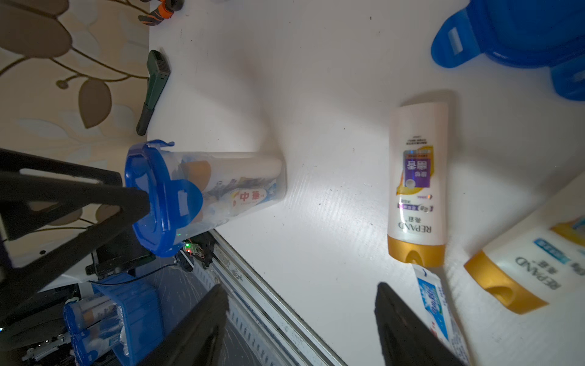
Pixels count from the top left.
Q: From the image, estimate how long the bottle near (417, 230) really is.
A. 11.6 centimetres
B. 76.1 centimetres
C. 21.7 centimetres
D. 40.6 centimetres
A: A
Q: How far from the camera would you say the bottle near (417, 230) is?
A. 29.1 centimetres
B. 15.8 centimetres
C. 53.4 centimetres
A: B
